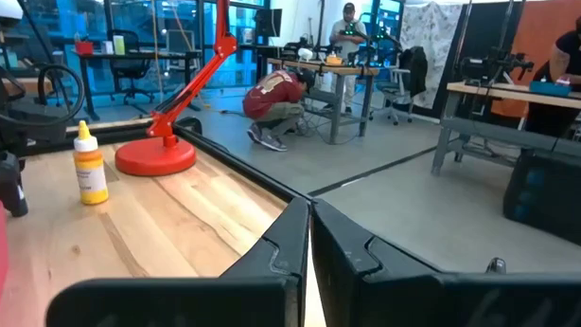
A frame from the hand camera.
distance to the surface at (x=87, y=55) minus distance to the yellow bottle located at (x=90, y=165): 105 in
